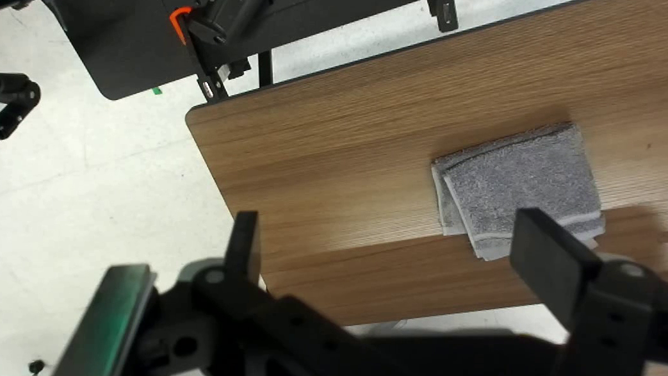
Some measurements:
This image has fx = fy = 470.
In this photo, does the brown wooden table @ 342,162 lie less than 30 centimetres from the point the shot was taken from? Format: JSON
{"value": false}
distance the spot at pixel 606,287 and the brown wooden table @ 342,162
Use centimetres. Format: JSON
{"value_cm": 56.1}
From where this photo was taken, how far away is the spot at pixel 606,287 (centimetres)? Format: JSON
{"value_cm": 11.1}
